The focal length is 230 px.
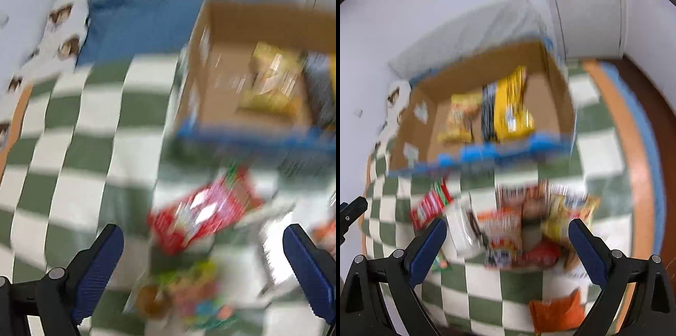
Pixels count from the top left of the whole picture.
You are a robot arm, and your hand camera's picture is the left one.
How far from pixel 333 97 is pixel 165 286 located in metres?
0.329

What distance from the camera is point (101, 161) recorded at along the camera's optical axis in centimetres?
31.1

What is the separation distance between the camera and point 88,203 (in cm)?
29.6

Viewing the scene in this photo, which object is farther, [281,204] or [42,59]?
[42,59]

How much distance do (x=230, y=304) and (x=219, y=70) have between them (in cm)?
32.3

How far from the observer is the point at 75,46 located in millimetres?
977

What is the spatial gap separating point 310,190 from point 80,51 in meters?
1.193

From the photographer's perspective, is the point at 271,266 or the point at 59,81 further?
the point at 59,81

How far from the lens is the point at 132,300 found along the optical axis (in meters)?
0.251

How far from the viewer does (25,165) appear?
13.33 inches

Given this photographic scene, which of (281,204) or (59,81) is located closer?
(281,204)

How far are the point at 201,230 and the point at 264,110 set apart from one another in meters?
0.172

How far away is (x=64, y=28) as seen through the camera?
970 mm

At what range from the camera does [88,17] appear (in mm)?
1132

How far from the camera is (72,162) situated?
12.59 inches

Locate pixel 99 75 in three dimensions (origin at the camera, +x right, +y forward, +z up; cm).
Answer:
(-12.0, 35.6, 15.4)

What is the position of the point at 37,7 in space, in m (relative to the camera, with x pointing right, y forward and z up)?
(-0.803, 0.922, 0.900)
